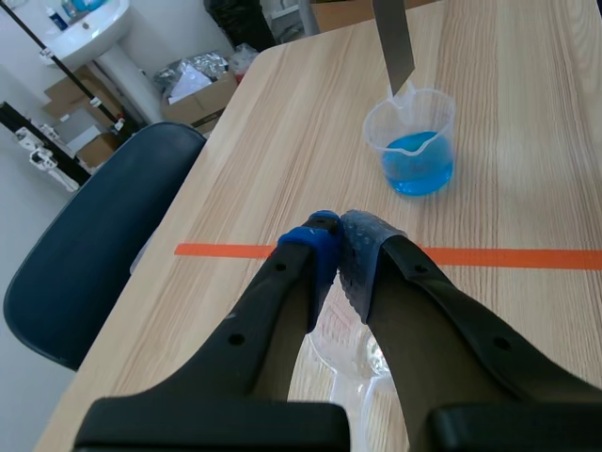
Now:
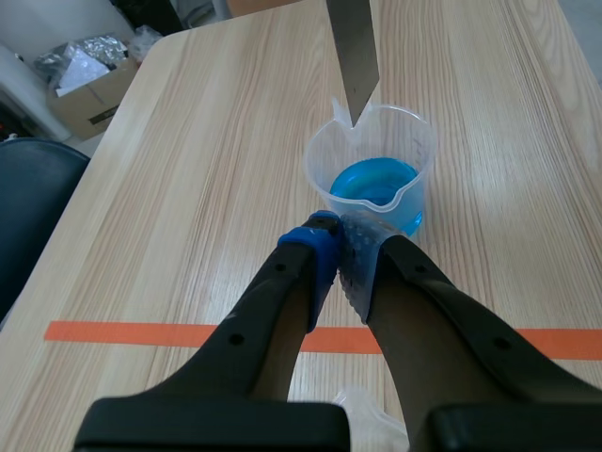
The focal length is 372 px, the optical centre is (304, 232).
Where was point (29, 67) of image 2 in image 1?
[149, 80]
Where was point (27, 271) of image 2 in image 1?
[159, 217]
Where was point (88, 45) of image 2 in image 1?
[197, 61]
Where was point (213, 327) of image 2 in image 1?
hidden
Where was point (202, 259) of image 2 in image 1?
[286, 204]
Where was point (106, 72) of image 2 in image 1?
[209, 83]
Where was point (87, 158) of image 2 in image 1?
[204, 140]
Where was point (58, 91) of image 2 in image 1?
[170, 100]
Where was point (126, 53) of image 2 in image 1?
[226, 67]
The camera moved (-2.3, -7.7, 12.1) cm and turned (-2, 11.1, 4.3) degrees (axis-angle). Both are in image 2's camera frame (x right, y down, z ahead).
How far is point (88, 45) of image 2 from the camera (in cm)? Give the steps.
Same point in image 1: (197, 61)
Lens distortion: small
Without the rotation = (197, 61) rotated by (2, -11.1, -4.3) degrees = (96, 42)
Shift in x = 96 - 88 = 8 px, too small to triangulate
Depth by eye ≈ 194.4 cm
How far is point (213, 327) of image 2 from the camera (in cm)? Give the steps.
Same point in image 1: hidden, so can't triangulate
Depth by eye ≈ 31.9 cm
